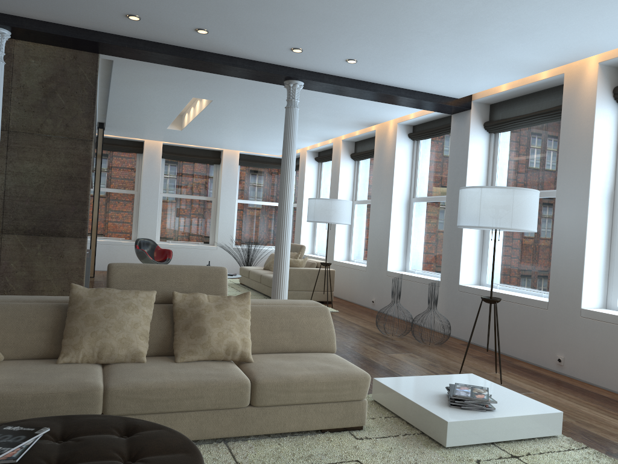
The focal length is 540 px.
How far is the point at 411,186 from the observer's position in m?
8.52

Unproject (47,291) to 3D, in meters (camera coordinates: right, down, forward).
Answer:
(-2.64, 0.60, 5.41)

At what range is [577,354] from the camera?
16.7 ft

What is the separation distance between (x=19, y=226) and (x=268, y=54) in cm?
302

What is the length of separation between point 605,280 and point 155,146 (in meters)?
9.86

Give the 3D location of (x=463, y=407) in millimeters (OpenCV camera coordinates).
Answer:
(971, 1100, 3357)

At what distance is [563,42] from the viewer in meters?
4.60

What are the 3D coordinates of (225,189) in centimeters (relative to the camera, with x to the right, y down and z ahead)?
(-202, -103, 1292)

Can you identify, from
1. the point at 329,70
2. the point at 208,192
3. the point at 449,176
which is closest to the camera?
the point at 329,70

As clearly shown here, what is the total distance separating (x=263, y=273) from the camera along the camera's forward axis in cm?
972

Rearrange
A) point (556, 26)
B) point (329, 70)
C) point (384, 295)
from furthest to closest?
point (384, 295) → point (329, 70) → point (556, 26)

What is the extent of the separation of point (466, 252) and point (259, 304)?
379 centimetres

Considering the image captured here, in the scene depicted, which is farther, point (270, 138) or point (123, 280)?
point (270, 138)

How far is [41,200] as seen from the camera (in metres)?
5.37

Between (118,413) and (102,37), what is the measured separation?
149 inches

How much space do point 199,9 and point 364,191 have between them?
240 inches

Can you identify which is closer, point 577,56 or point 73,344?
point 73,344

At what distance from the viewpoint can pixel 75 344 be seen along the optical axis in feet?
10.0

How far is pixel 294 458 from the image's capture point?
2846 millimetres

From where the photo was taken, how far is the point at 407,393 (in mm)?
3617

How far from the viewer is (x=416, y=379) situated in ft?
13.1

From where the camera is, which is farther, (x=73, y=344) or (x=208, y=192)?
(x=208, y=192)

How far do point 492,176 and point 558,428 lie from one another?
4.00 m
